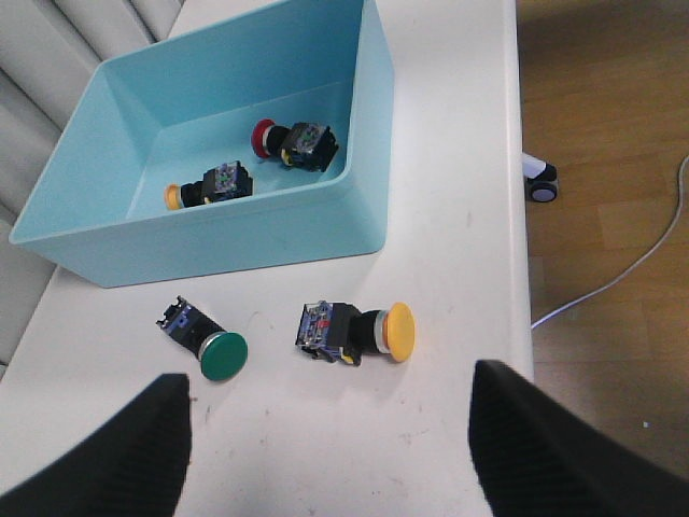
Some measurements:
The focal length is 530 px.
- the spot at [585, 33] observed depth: 1430 mm
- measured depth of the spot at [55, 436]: 439 mm
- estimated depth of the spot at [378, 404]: 350 mm
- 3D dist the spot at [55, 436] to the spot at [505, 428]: 458 mm
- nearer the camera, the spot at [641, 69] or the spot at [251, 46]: the spot at [251, 46]
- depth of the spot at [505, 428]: 92 mm
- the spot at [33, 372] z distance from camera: 485 mm
